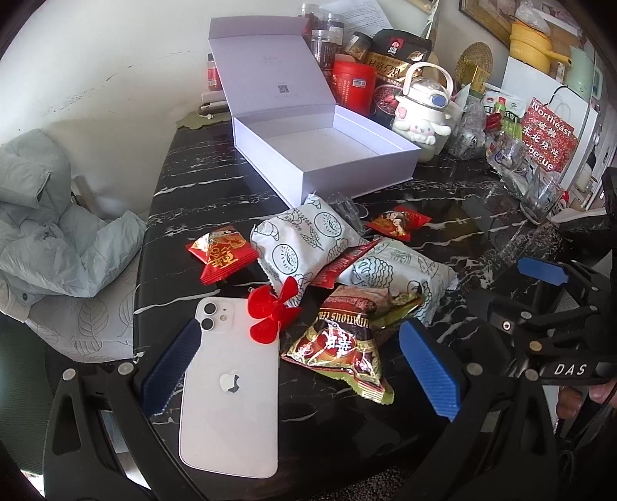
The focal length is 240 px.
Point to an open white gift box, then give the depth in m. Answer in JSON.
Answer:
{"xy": [328, 154], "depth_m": 0.376}

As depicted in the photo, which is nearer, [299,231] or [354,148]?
[299,231]

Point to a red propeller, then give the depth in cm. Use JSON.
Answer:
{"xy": [276, 308], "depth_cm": 16.4}

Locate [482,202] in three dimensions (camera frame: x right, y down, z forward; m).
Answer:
(0.339, -0.082, 0.343)

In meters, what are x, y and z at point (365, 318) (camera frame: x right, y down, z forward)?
(0.038, 0.043, 0.133)

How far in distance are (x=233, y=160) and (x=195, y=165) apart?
66mm

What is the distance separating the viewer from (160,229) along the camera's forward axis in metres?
0.249

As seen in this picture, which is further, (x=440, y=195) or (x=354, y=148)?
(x=354, y=148)

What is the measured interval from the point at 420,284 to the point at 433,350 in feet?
0.287

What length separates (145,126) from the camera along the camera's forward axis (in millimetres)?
519

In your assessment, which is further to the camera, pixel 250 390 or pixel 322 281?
pixel 322 281

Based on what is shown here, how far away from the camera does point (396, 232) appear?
0.784 ft

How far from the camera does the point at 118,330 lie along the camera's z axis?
40.8cm

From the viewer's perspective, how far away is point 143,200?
69.1 cm

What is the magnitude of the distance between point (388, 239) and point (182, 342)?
195mm

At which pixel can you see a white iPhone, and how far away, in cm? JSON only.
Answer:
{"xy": [231, 385], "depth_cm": 14.4}

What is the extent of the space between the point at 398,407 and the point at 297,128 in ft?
1.534

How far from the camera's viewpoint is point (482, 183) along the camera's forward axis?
15.61 inches

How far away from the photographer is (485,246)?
0.268 m

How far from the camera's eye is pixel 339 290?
0.534ft
